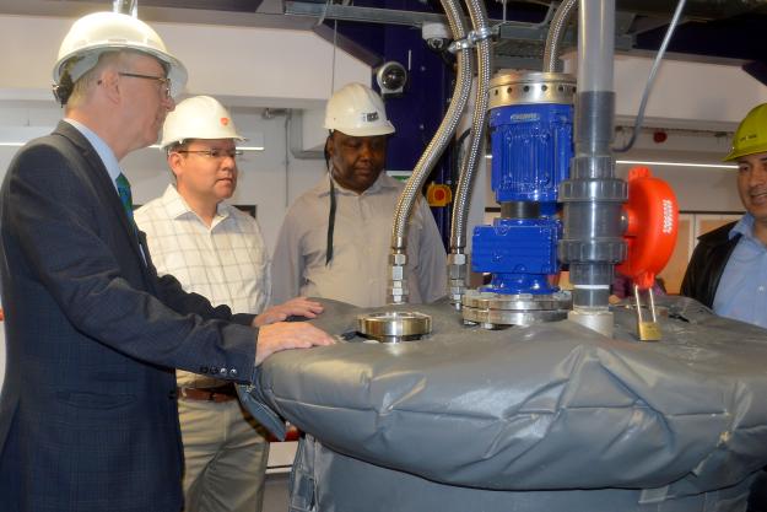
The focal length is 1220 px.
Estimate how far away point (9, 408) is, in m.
2.756
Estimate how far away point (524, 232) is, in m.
2.435
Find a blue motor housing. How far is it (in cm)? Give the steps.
Pixel: (525, 184)
Endpoints: (513, 292), (535, 76)
Apparent size = √((535 − 513)² + (292 − 76)²) = 217 px
Real size ≈ 43.6 cm
Depth = focal length × real size ÷ apparent size = 1220 × 43.6 ÷ 217 = 245.1 cm
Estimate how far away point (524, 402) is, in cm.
203.4
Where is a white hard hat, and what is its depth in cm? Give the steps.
Pixel: (113, 41)
Endpoints: (61, 42), (183, 65)
Apparent size = √((183 − 61)² + (65 − 42)²) = 124 px
Real size ≈ 29.1 cm
Depth = focal length × real size ÷ apparent size = 1220 × 29.1 ÷ 124 = 286.3 cm
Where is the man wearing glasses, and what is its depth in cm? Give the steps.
Pixel: (220, 276)
Endpoints: (198, 96), (231, 508)
Apparent size = √((231 − 198)² + (508 − 96)²) = 413 px
Real size ≈ 132.9 cm
Depth = focal length × real size ÷ apparent size = 1220 × 132.9 ÷ 413 = 392.6 cm
